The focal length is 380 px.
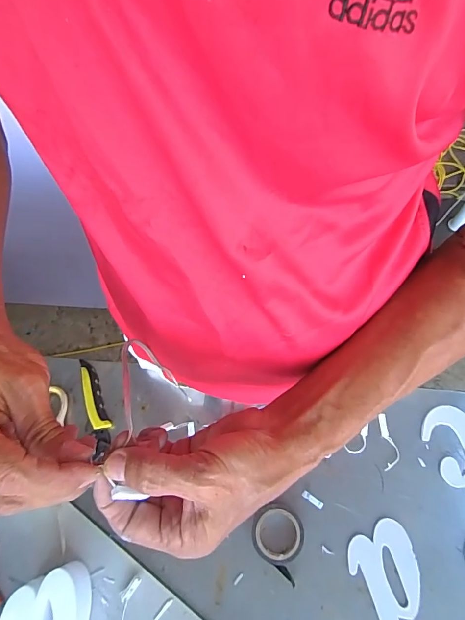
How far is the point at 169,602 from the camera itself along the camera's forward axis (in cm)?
40.8

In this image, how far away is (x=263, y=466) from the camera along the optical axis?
0.230m

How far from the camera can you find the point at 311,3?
13.5 cm

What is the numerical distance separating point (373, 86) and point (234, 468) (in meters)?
0.206

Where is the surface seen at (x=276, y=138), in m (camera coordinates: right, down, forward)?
(0.022, -0.084, 0.187)

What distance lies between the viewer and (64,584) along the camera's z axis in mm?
392

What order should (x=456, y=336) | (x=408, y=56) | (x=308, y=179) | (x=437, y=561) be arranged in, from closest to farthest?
(x=408, y=56) → (x=308, y=179) → (x=456, y=336) → (x=437, y=561)

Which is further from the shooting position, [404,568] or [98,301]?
[98,301]

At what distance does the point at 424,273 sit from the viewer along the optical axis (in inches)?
11.65

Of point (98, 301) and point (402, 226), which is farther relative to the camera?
point (98, 301)

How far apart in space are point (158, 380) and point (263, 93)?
16.88 inches

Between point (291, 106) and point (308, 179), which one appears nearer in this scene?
point (291, 106)

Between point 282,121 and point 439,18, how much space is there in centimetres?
6.9

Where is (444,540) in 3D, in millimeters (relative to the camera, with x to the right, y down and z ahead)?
(233, 253, 407)

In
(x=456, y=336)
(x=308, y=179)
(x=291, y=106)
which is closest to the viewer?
(x=291, y=106)

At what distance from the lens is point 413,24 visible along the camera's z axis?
0.466 ft

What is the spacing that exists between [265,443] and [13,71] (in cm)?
24.4

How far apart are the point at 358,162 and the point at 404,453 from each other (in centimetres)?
37.8

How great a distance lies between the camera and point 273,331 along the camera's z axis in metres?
0.270

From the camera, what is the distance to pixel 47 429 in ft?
0.767

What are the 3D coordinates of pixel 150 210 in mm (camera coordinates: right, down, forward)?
(-44, -54, 212)

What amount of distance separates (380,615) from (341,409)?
0.948 ft

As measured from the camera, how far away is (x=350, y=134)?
0.181 metres
